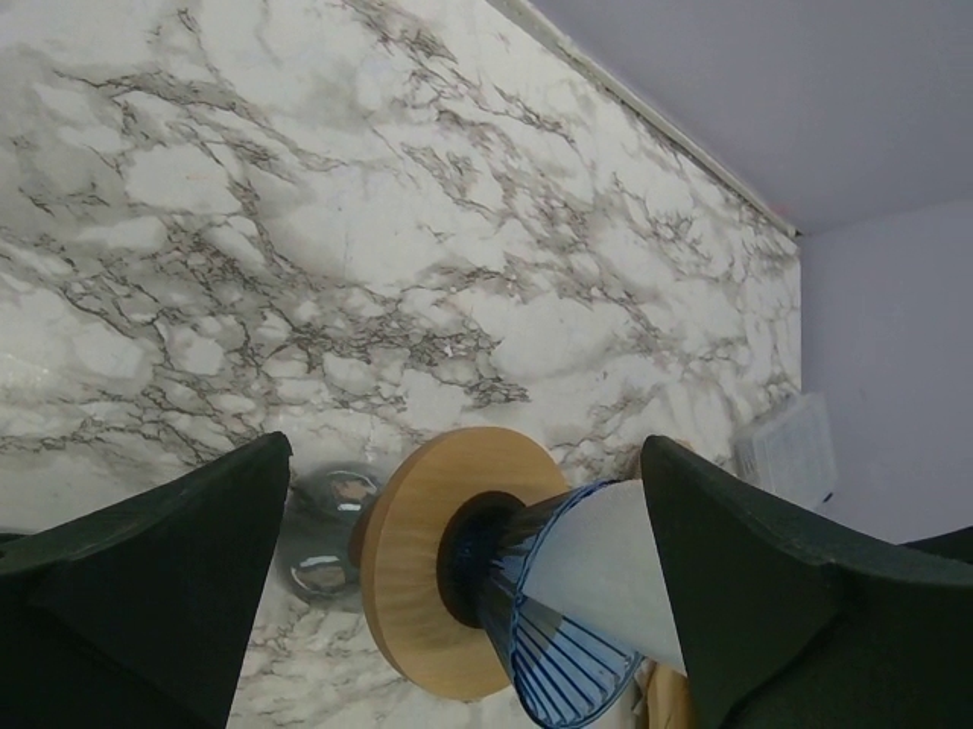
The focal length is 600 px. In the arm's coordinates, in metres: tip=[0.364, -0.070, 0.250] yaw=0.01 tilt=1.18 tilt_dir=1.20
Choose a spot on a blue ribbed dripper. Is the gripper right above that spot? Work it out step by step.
Blue ribbed dripper: at (569, 672)
Going straight down, the gripper lands at: (187, 455)
Error right in the image ≈ 0.101 m
Error up in the image ≈ -0.089 m
Image right, in the arm's axes = (cos(yaw), sin(yaw)) = (cos(0.01), sin(0.01)) = (1.000, 0.010)
Image up, in the arm's axes = (-sin(yaw), cos(yaw)) = (-0.010, 1.000)
Move = error right × image right + error up × image up = 0.101 × (1.000, 0.010) + (-0.089) × (-0.010, 1.000) = (0.102, -0.088) m
New position = tip + move = (0.364, -0.070) + (0.102, -0.088) = (0.466, -0.158) m
Distance to move = √(0.102² + (-0.088)²) = 0.135 m
Lined up (within 0.02 m)? 0.135 ≥ 0.02, so no
